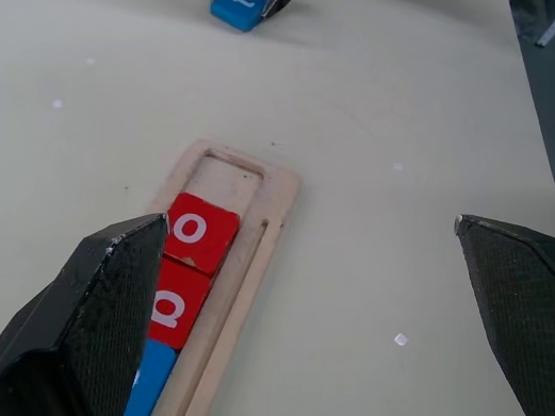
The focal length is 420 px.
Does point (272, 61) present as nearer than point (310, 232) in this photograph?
No

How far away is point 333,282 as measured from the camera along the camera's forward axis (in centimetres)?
18.4

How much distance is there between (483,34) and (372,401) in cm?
27.4

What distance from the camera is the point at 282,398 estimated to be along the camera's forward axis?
6.20 inches

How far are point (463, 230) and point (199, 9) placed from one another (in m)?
0.24

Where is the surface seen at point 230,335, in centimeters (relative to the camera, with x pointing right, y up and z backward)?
(-1.8, -5.0, -16.6)

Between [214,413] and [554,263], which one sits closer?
[554,263]

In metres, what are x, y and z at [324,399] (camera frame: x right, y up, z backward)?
(0.018, -0.073, -0.160)

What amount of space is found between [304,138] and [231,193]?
5.2 centimetres

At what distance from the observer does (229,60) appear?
0.805 ft

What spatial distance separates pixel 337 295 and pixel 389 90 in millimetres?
136

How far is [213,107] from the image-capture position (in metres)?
0.23

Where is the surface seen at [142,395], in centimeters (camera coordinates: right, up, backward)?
(-4.8, -6.6, -14.8)

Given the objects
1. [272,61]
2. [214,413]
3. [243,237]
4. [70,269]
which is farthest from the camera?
[272,61]

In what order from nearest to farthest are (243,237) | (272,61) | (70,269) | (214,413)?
(70,269), (214,413), (243,237), (272,61)

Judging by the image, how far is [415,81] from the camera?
26.1 cm

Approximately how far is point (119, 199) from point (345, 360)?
0.396ft

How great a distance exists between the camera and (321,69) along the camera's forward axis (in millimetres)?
252

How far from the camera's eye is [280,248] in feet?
0.62

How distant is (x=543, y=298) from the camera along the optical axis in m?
0.07

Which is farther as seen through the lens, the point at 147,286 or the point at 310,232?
the point at 310,232

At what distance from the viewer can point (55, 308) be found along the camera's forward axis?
0.06m

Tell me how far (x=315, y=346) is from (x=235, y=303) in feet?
0.12
